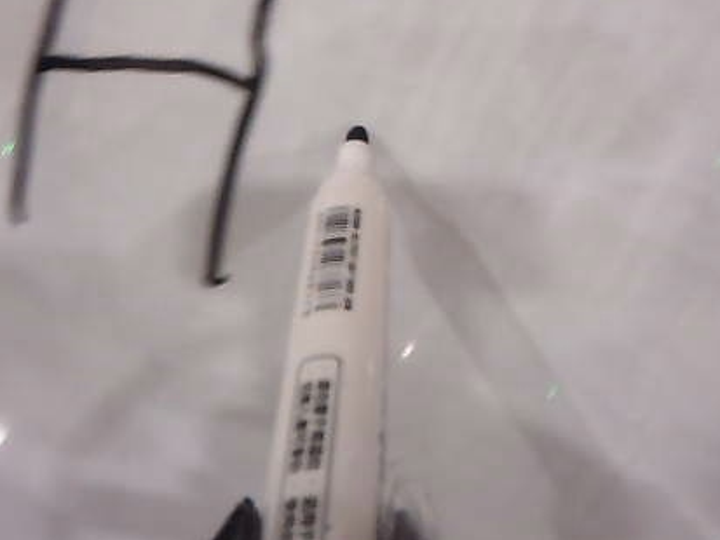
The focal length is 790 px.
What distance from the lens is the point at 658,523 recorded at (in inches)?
7.56

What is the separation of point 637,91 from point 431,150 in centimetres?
4.2

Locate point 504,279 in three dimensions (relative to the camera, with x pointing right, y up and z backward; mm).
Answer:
(32, -2, -173)

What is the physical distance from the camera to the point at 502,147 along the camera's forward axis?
6.28 inches

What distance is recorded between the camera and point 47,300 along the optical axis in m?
0.209

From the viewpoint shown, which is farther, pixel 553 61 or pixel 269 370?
pixel 269 370

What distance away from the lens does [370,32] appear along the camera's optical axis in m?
0.156

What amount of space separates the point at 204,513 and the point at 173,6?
0.140 meters

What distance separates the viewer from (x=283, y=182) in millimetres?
176

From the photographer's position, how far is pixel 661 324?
0.553 ft

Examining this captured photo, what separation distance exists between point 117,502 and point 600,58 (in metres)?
0.182

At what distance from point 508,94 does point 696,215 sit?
45 mm

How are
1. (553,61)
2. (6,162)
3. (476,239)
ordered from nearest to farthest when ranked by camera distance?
(553,61) → (476,239) → (6,162)

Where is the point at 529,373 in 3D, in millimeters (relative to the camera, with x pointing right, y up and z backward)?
(39, -24, -182)

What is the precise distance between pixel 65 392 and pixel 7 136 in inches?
2.89

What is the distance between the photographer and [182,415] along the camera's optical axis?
216 millimetres

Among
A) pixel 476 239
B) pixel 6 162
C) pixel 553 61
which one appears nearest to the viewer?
pixel 553 61

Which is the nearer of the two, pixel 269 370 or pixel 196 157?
pixel 196 157

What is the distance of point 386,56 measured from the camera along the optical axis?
15.7 centimetres

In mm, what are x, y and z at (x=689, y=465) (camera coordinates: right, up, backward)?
(75, -45, -182)

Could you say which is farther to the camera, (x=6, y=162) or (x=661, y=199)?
(x=6, y=162)

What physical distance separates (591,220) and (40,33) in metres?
0.126

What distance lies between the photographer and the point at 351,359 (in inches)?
4.44
